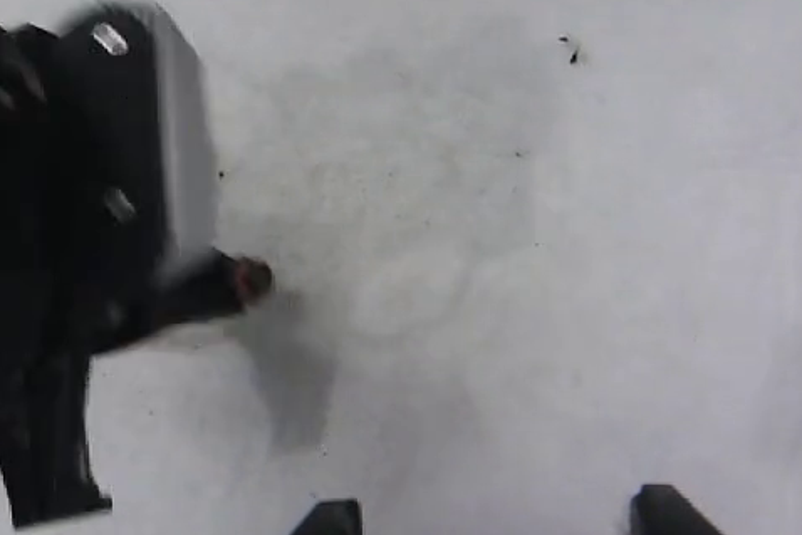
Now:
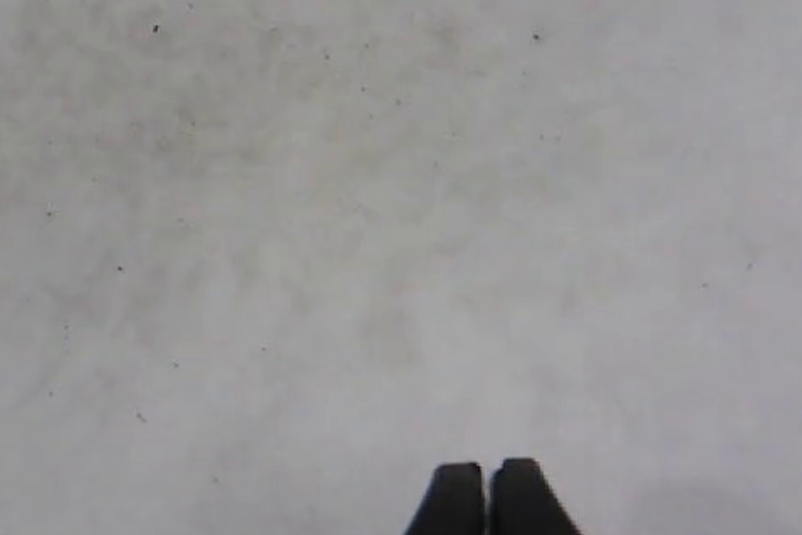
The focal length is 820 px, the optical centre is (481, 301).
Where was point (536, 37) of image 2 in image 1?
[516, 151]
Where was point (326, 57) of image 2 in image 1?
[361, 189]
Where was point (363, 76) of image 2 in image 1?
[393, 204]
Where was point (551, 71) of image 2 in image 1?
[532, 185]
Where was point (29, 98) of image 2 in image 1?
hidden
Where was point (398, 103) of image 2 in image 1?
[424, 226]
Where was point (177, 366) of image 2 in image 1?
[324, 457]
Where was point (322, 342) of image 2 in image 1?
[416, 430]
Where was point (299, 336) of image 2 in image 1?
[399, 426]
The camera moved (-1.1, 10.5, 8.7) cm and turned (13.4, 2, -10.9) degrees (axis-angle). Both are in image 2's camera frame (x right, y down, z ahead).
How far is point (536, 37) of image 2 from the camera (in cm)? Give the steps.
In image 1: (516, 151)
Lens distortion: small
Corrected for the turn = (516, 151) rotated by (-13.4, -2, 10.9) degrees = (496, 350)
Parallax in y = 350 - 37 = 313 px
Pixels from centre = 350 - 301 = 49 px
Depth = (focal length * move down - pixels from centre * move ahead) / parallax = (820 * 10.5 - 49 * 8.7) / 313 = (8610 - 426.3) / 313 = 8183.7 / 313 = 26.1 cm
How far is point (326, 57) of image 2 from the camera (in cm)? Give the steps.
In image 1: (361, 189)
Lens distortion: small
Corrected for the turn = (361, 189) rotated by (-13.4, -2, 10.9) degrees = (338, 357)
Parallax in y = 357 - 57 = 300 px
Pixels from centre = 357 - 301 = 56 px
Depth = (focal length * move down - pixels from centre * move ahead) / parallax = (820 * 10.5 - 56 * 8.7) / 300 = (8610 - 487.2) / 300 = 8122.8 / 300 = 27.1 cm
